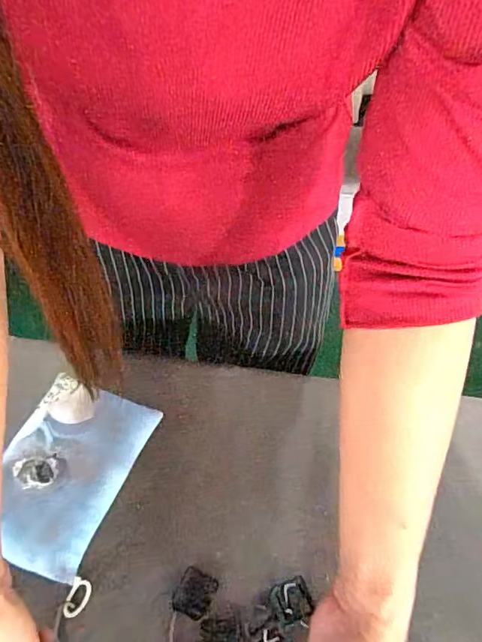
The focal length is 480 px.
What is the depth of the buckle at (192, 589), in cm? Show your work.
Opposite edges: (204, 571), (184, 615)
Physical size ≈ 3.9 cm
Size in pixels = √((204 - 184)² + (615 - 571)²) = 48 px
Distance = focal length × physical size / size in pixels = 480 × 3.9 / 48 = 39.0 cm
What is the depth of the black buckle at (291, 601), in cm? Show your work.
Opposite edges: (292, 577), (292, 625)
Physical size ≈ 3.8 cm
Size in pixels = 625 - 577 = 48 px
Distance = focal length × physical size / size in pixels = 480 × 3.8 / 48 = 38.0 cm
